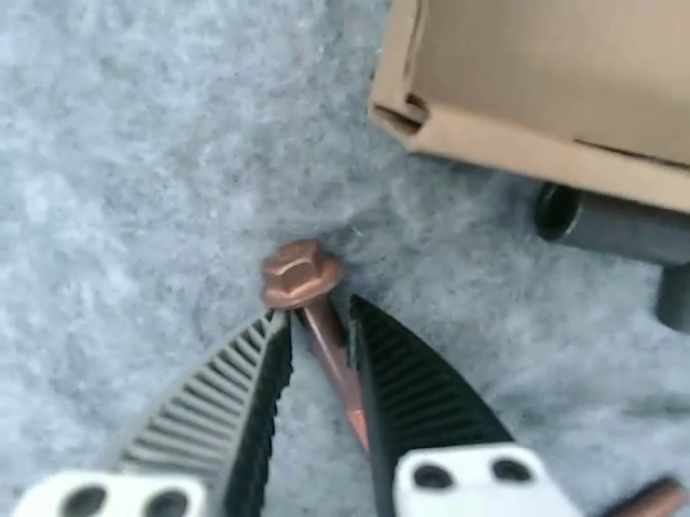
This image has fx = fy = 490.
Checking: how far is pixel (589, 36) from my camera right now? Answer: It's about 4.2 inches away.
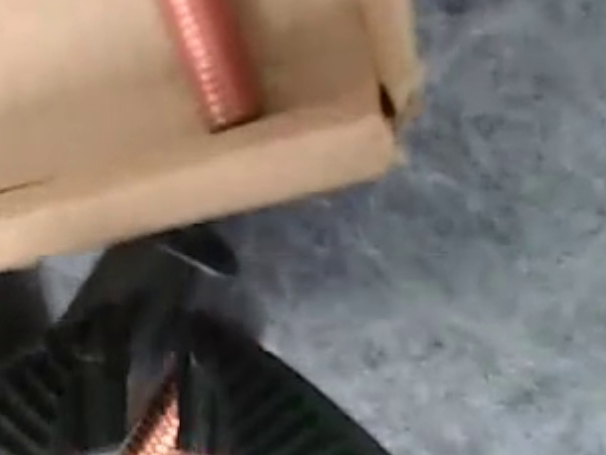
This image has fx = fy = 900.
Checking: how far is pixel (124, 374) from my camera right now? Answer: It's about 4.5 inches away.
